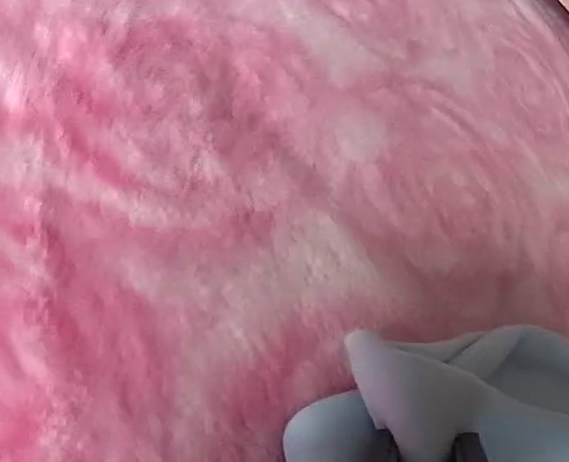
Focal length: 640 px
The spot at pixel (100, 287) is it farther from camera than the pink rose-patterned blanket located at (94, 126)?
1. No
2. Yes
1
